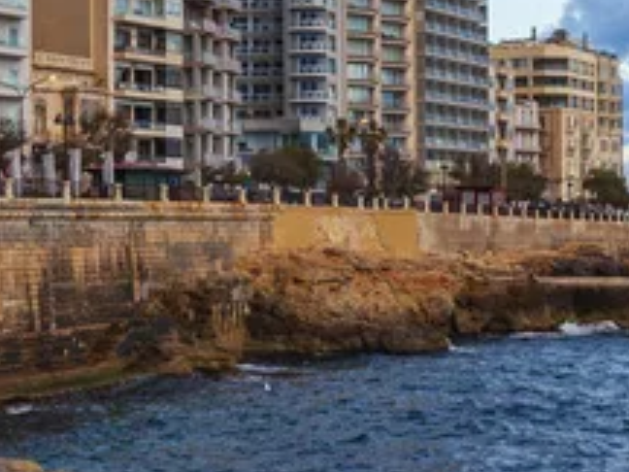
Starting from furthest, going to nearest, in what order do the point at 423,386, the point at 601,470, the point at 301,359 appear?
the point at 301,359 > the point at 423,386 > the point at 601,470

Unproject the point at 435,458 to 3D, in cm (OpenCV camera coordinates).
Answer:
(252, 460, 3477)

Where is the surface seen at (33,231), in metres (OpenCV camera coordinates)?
(-8.23, -0.16, 49.97)

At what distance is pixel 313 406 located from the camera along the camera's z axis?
44.8 m

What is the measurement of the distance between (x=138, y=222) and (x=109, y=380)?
897 cm

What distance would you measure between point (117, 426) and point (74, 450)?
426 centimetres

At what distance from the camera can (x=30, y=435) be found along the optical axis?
3852cm

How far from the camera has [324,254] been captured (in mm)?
68054

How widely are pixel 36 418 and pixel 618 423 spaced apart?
1435 cm

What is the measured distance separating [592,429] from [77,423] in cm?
1240

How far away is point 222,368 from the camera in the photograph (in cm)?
5485

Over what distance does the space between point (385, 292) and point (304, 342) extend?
20.7ft

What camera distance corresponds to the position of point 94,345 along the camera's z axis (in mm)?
52428

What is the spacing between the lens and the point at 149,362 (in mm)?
53311

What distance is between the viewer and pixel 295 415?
4276 centimetres

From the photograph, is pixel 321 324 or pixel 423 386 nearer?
pixel 423 386

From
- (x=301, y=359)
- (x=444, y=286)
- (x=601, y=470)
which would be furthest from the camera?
(x=444, y=286)

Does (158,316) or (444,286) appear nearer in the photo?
(158,316)

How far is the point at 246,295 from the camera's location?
62.0 meters

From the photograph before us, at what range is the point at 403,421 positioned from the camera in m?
41.6

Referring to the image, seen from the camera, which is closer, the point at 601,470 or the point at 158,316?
the point at 601,470

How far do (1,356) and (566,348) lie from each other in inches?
1079

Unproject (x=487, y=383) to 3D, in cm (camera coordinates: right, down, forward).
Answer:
(539, 456, 5187)
